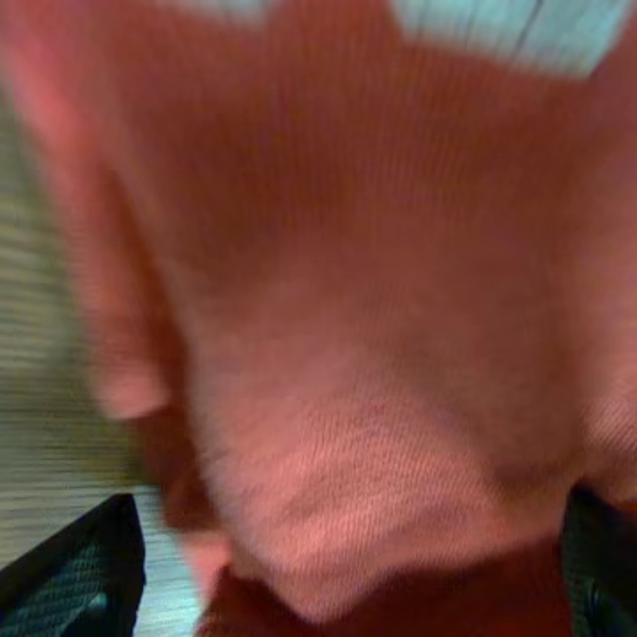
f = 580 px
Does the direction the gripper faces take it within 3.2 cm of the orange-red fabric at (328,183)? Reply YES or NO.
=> NO
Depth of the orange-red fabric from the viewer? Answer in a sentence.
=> In camera coordinates, the orange-red fabric has a depth of 7.3 cm.
